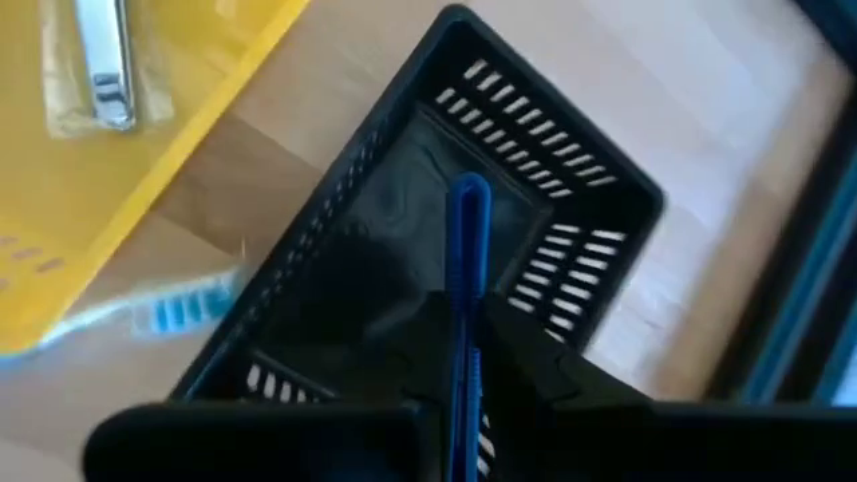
The black basket at (563, 201) never gets reached by a sideways scan starting at the image centre if the scan goes which way, left or right?
left
Would turning the camera left swing it toward or away from the black basket at (563, 201)?
away from
